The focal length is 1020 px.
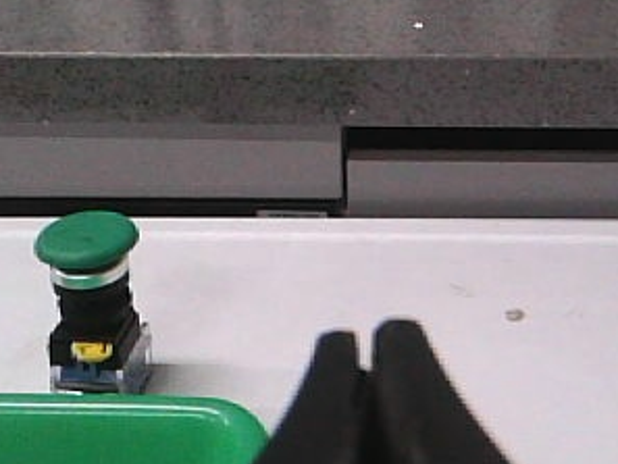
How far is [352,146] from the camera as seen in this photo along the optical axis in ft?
1.81

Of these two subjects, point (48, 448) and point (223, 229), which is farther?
point (223, 229)

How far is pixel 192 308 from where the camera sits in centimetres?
49.3

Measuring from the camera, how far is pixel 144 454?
1.269ft

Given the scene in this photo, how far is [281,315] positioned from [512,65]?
168mm

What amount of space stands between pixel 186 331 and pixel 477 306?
135 millimetres

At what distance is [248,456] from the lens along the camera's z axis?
36.8 centimetres

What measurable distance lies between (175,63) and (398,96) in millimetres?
115

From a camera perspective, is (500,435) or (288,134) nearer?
(500,435)

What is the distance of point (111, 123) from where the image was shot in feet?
1.77

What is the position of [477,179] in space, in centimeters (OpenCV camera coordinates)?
(9.1, -2.8, 55.2)

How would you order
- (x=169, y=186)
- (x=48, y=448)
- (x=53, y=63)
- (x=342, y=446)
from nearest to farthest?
(x=342, y=446), (x=48, y=448), (x=53, y=63), (x=169, y=186)

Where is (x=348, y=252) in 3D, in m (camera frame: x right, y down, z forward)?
(0.020, 0.011, 0.530)

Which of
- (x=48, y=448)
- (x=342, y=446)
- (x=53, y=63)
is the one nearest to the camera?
(x=342, y=446)

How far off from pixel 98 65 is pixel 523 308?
0.24 m

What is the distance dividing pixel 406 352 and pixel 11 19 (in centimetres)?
52.0

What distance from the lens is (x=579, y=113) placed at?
0.51m

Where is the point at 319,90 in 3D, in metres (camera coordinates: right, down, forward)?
(0.005, -0.072, 0.520)

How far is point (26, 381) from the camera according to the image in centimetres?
44.9

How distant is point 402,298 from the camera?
492 millimetres

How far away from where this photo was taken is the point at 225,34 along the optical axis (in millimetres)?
545

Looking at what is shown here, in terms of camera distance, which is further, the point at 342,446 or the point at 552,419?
the point at 552,419

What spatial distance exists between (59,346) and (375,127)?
0.20 metres
